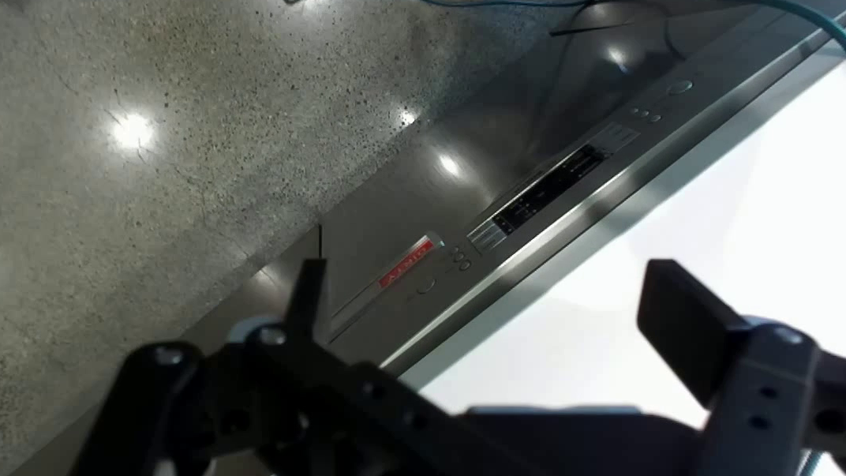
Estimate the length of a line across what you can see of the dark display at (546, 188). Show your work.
Actual size ~ 11.7 cm
Edges: (498, 227), (597, 149)
Size in pixels = sqrt((597 - 498)**2 + (227 - 149)**2) = 126 px
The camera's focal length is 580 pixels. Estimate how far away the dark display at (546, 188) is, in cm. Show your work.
Depth = focal length * actual size / size in pixels = 580 * 11.7 / 126 = 53.9 cm
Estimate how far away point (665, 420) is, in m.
0.095
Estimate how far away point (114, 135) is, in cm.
123.8
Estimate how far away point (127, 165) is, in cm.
125.8
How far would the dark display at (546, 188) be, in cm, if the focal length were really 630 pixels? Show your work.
Depth = focal length * actual size / size in pixels = 630 * 11.7 / 126 = 58.5 cm
